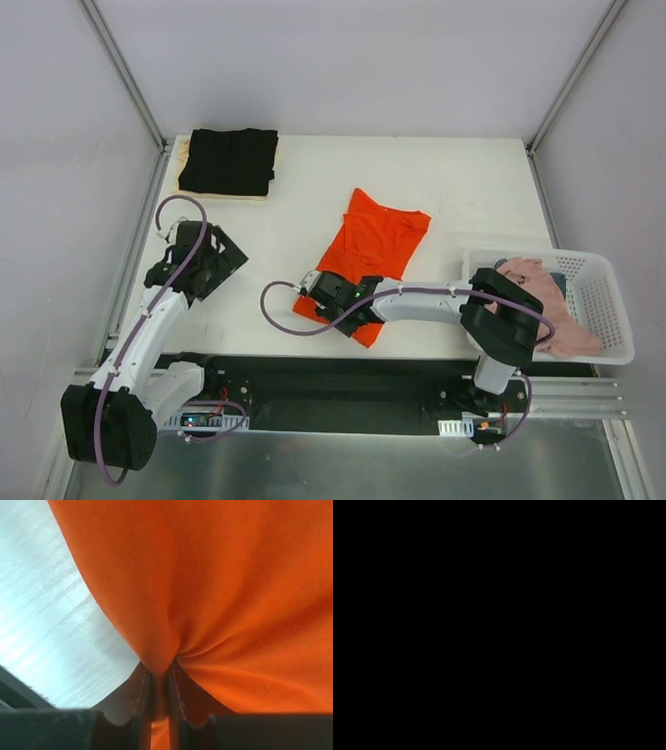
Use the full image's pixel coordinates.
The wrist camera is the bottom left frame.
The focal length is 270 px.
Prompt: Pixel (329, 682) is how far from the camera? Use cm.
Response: 16.3

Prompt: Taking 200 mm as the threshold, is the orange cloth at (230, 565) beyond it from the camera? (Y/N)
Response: N

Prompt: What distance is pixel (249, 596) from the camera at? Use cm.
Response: 13.3

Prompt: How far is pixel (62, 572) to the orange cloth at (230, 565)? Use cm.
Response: 7.7

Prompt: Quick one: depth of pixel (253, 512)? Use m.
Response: 0.115

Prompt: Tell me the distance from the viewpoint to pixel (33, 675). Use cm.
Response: 14.5

